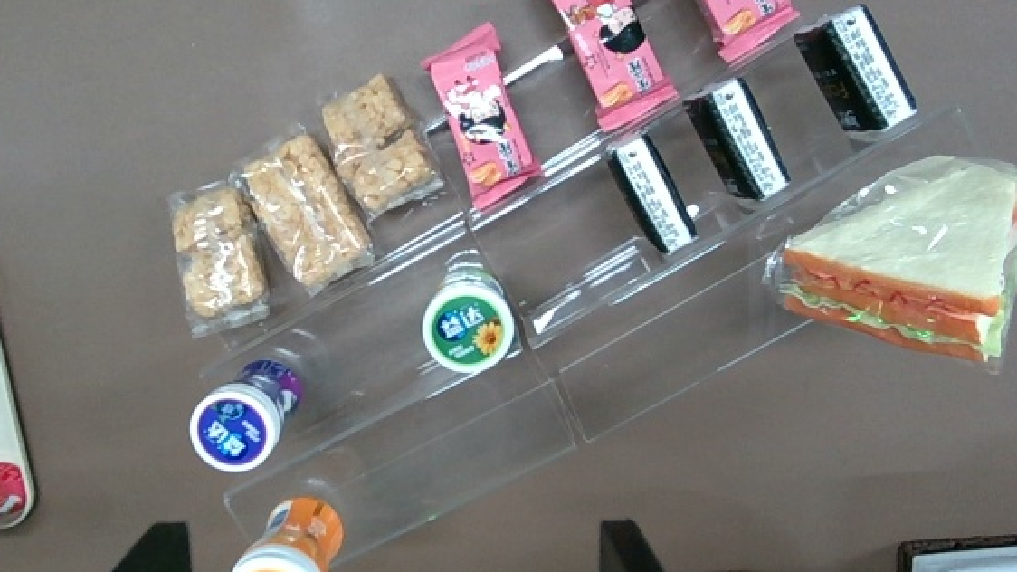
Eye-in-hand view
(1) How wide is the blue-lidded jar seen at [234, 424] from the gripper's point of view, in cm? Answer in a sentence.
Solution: It measures about 5.1 cm.
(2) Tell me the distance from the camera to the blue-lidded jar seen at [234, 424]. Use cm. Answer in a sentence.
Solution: It's roughly 44.2 cm from the lens.
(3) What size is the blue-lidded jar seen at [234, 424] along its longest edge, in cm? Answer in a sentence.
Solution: I'd guess 9.0 cm.
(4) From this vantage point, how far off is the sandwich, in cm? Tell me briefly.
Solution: 34.8 cm.
